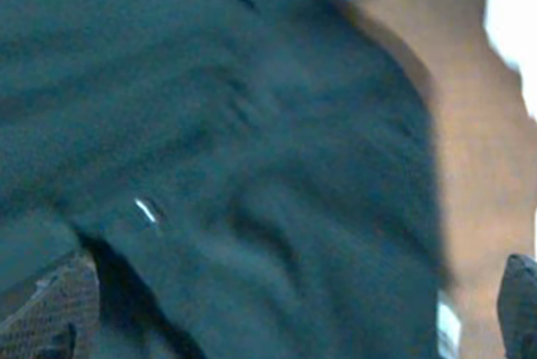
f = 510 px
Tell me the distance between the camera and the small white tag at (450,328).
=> about 259 millimetres
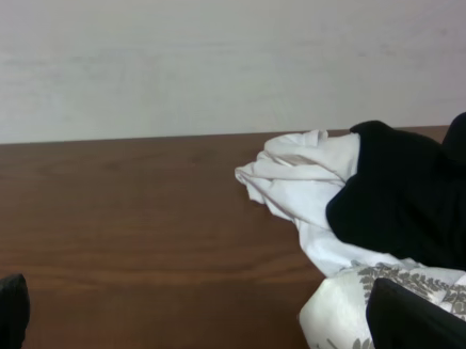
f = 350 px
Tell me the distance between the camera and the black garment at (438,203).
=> about 320 millimetres
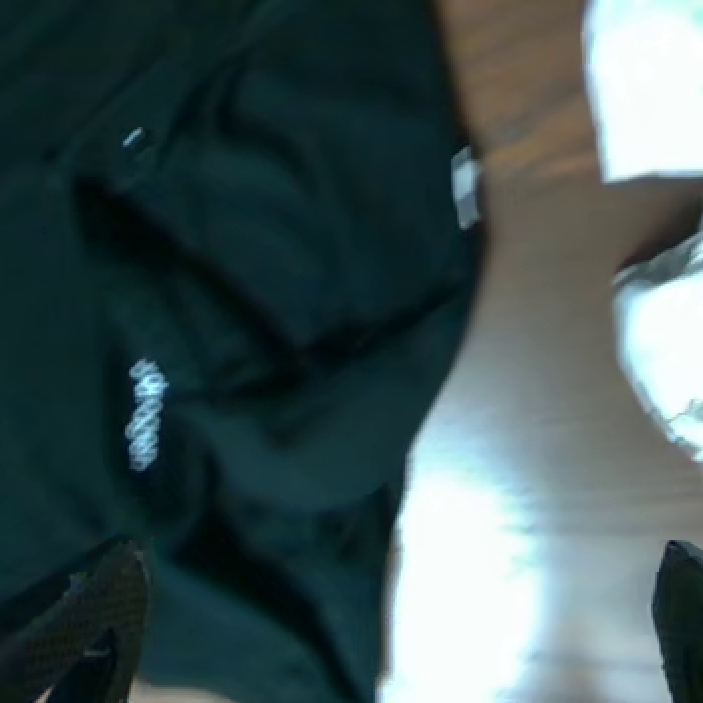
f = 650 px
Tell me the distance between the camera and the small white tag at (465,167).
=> about 278 millimetres
